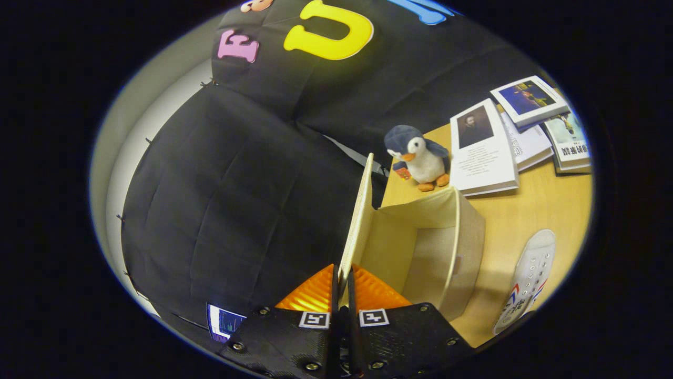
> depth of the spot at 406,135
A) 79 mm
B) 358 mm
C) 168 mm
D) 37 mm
B
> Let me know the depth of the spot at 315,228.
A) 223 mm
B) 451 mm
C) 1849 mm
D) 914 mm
D
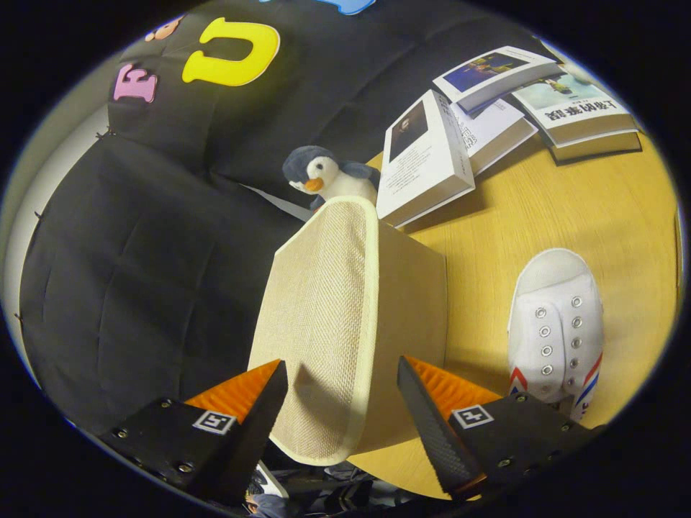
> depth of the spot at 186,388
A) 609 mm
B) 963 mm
A
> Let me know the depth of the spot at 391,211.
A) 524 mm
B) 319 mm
B
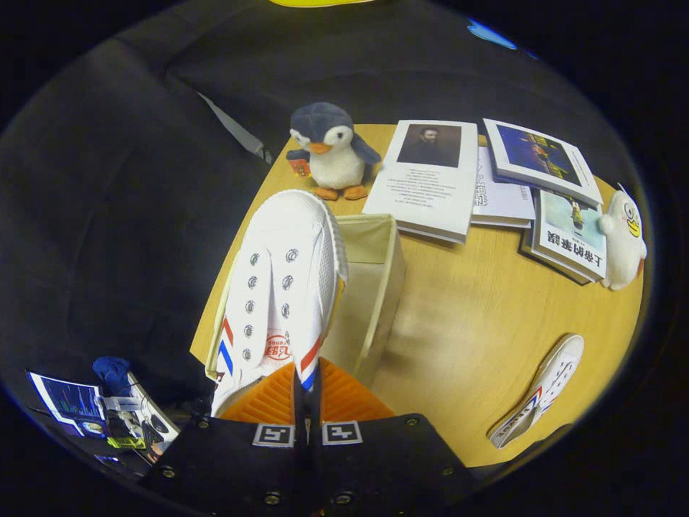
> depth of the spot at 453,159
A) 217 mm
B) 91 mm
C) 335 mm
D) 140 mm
C
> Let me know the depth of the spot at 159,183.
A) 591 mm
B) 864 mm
A
